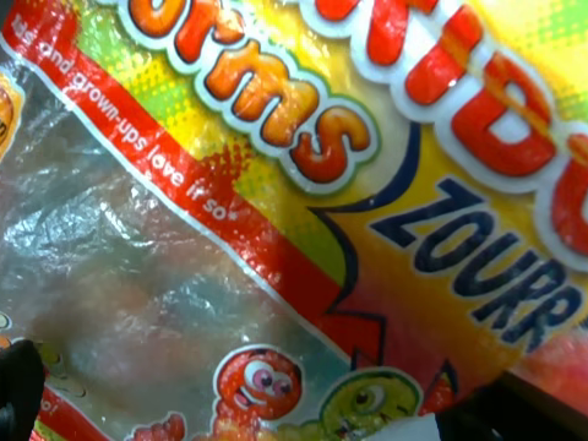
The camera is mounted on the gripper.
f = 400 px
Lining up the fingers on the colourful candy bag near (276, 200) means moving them 7 millimetres right and 45 millimetres up.
